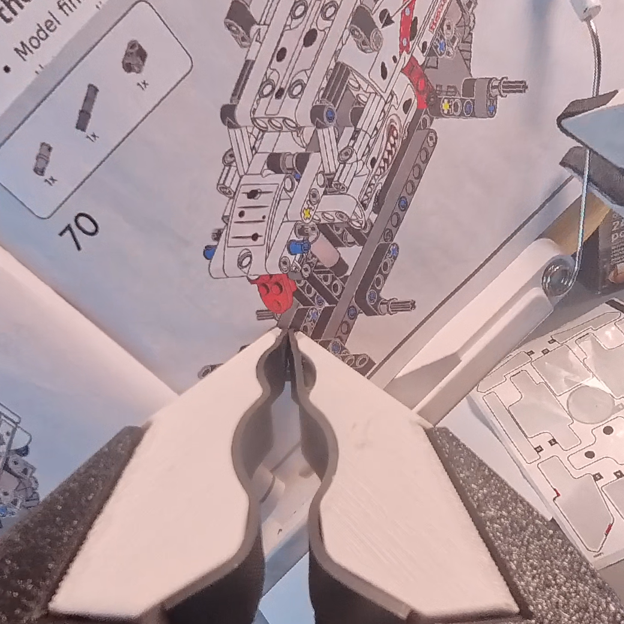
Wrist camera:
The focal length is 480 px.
**I'm wondering how far the spot at pixel (250, 497) is from the spot at pixel (475, 276).
(A) 20 centimeters
(B) 12 centimeters
(C) 4 centimeters
(D) 7 centimeters**
(B)

**depth from camera for the spot at pixel (552, 467)
(A) 51 centimeters
(B) 14 centimeters
(C) 27 centimeters**
(C)

**Find the depth of the spot at pixel (511, 437).
(A) 62 centimeters
(B) 42 centimeters
(C) 91 centimeters
(D) 29 centimeters**
(D)

